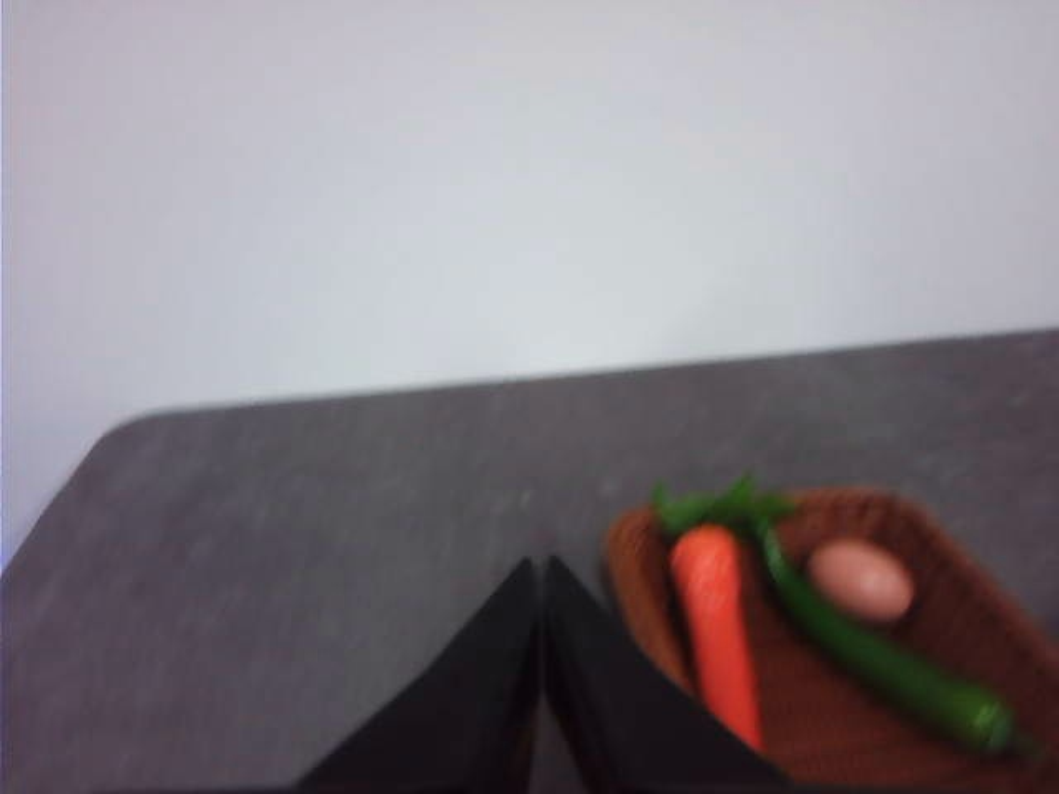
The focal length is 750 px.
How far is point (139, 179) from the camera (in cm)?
65.0
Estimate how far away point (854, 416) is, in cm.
69.1
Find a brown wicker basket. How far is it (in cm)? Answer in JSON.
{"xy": [833, 731], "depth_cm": 39.0}
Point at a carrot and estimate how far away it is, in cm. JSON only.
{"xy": [704, 558], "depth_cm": 42.3}
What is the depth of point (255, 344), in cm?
72.9
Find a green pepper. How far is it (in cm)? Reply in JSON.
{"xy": [947, 702], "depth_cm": 36.5}
